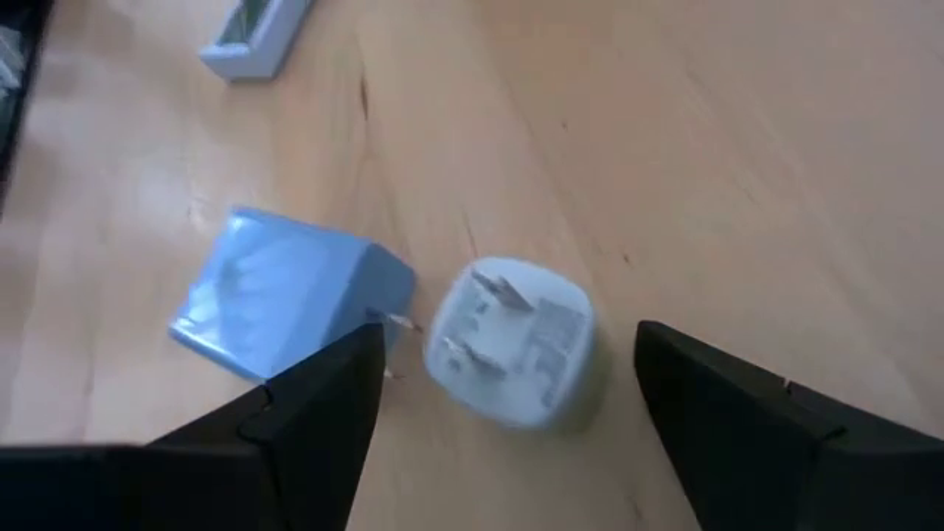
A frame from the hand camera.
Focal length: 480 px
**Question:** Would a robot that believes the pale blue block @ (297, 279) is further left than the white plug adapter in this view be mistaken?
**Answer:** No

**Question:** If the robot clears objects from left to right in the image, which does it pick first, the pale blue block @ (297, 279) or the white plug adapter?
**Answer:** The pale blue block

